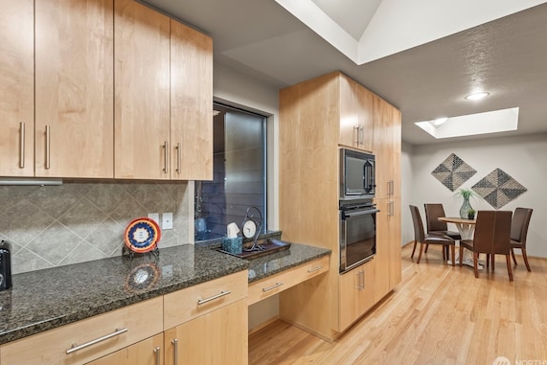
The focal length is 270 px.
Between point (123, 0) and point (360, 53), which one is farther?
point (360, 53)

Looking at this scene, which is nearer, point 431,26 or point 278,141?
point 431,26

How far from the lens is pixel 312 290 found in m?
2.50

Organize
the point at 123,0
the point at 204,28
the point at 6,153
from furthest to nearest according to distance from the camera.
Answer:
1. the point at 204,28
2. the point at 123,0
3. the point at 6,153

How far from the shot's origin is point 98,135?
130 cm

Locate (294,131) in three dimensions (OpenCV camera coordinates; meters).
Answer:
(0.20, -0.49, 2.59)

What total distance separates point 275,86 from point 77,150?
192 centimetres

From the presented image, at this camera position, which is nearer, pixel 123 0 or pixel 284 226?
pixel 123 0

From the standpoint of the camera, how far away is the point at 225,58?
2.13 meters

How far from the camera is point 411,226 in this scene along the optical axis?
6.21 meters

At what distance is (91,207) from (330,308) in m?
1.99

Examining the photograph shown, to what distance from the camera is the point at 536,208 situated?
491cm

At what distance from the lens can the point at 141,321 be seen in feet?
3.77

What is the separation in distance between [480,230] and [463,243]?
479 millimetres

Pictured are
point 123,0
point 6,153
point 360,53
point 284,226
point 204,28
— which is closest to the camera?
point 6,153

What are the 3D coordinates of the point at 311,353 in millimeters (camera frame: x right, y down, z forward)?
(311, 1388, 2227)

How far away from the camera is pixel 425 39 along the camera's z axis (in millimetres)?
1809

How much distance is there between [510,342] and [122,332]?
3.02 meters

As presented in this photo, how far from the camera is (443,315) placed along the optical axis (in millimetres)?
2822

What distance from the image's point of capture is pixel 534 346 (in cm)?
228

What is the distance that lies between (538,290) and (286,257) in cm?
355

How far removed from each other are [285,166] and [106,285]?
5.92ft

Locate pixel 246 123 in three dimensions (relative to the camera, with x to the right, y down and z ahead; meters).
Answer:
(-0.27, -0.60, 2.68)
